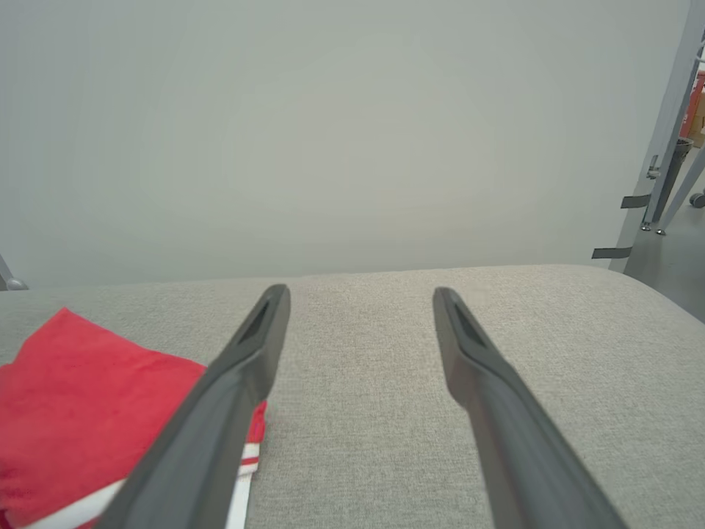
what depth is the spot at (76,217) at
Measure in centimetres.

59.8 centimetres

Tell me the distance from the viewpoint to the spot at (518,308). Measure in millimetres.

345 millimetres

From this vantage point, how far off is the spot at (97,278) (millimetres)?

658 millimetres

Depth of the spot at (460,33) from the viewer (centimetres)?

44.2 centimetres

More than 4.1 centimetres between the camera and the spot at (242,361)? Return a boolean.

true

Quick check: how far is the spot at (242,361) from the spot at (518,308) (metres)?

0.322 metres

